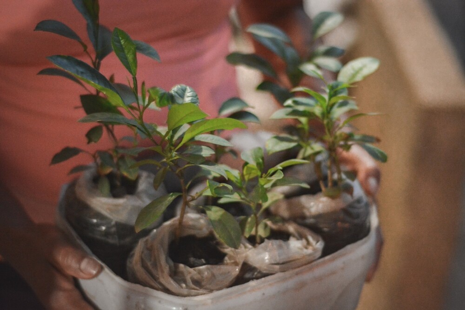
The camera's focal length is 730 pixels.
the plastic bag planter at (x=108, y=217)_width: 10 cm
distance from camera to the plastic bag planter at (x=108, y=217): 78 cm
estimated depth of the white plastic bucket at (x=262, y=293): 73 cm
